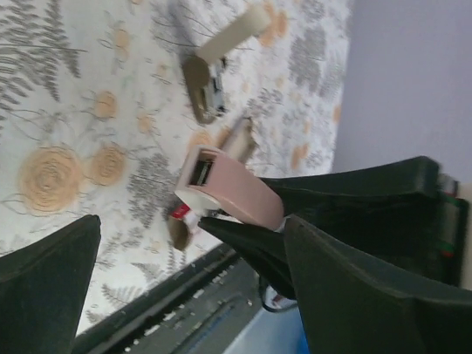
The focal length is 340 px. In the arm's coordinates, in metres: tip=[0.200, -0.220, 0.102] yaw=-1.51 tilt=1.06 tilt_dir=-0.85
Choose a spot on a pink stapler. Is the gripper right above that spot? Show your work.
Pink stapler: at (215, 181)
Where the gripper would land: (62, 180)
Gap right in the image ≈ 0.026 m
Gap up in the image ≈ 0.009 m
Image right, in the arm's axes = (cos(yaw), sin(yaw)) = (cos(-1.51), sin(-1.51)) = (0.061, -0.998)
Image up, in the arm's axes = (-sin(yaw), cos(yaw)) = (0.998, 0.061)
Move = gap right · image right + gap up · image up = 0.026 · (0.061, -0.998) + 0.009 · (0.998, 0.061) = (0.011, -0.025) m
New position = tip + move = (0.200, -0.220) + (0.011, -0.025) = (0.211, -0.245) m
Distance to move = √(0.011² + (-0.025)²) = 0.027 m
Lined up (within 0.02 m)? 0.027 ≥ 0.02, so no
